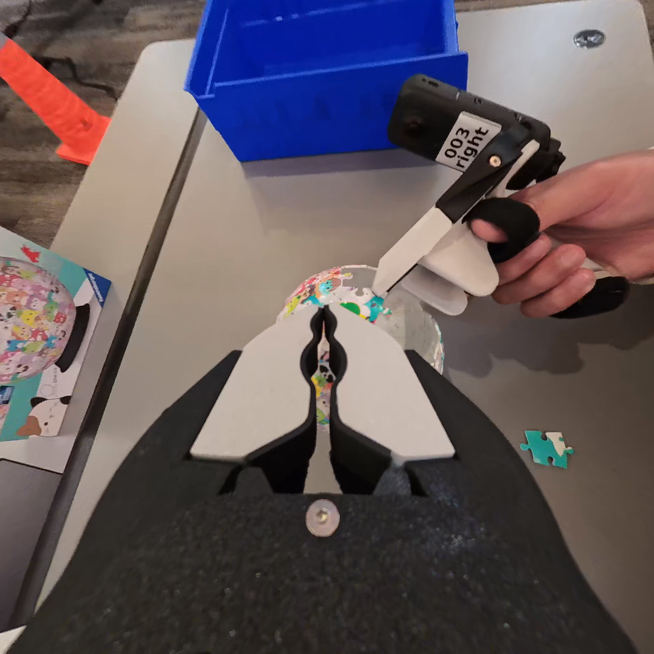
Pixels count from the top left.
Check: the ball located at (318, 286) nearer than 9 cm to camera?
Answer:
Nope
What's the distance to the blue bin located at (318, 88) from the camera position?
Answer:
Approx. 27.8 cm
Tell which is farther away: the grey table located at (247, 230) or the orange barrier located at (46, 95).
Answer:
The orange barrier
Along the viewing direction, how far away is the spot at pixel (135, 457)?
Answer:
Approx. 6.2 cm
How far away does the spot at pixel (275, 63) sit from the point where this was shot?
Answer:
Approx. 42.0 cm
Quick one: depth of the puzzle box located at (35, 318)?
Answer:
Approx. 28.1 cm
